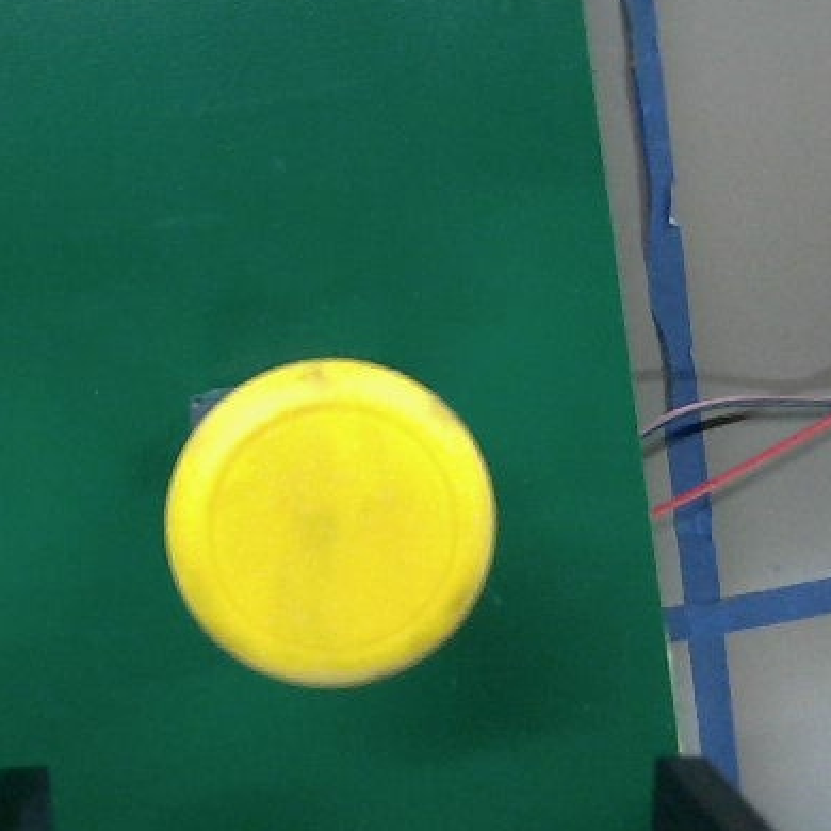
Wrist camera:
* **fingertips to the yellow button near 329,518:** 47 mm.
